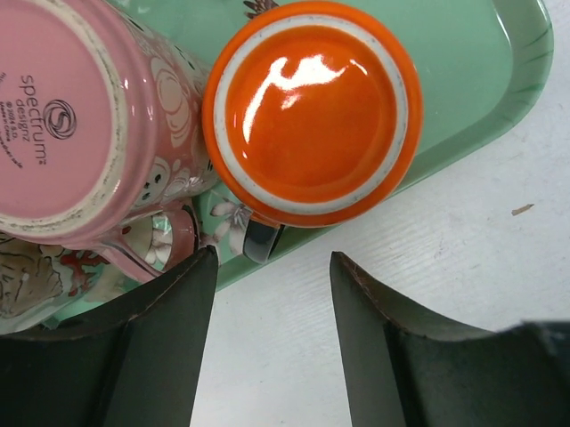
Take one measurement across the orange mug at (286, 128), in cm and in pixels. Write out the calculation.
Physical span ≈ 7.9 cm
Endpoints: (210, 155), (419, 83)
Apparent span = √((419 - 210)² + (155 - 83)²) = 221 px
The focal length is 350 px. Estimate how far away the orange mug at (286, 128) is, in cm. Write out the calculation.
Depth = focal length × physical span / apparent span = 350 × 7.9 / 221 = 12.5 cm
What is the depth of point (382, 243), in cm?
22.0
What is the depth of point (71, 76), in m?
0.104
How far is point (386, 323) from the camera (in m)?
0.073
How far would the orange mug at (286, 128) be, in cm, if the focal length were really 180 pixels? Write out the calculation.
Depth = focal length × physical span / apparent span = 180 × 7.9 / 221 = 6.4 cm
